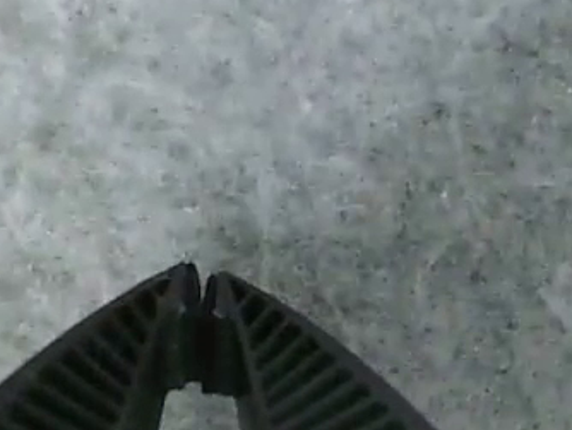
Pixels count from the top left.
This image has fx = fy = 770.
The surface at column 245, row 302 has a depth from the camera of 12 cm.
The real-world distance between the surface at column 535, row 47 and the surface at column 48, row 225 is approximately 10 cm.
A straight line from the surface at column 245, row 302 to the surface at column 84, row 216 would be 4 cm long.
The distance from the surface at column 350, row 369 to the surface at column 379, row 47 is 6 cm.
The surface at column 379, row 47 is at a depth of 14 cm.
The depth of the surface at column 540, row 155 is 15 cm.
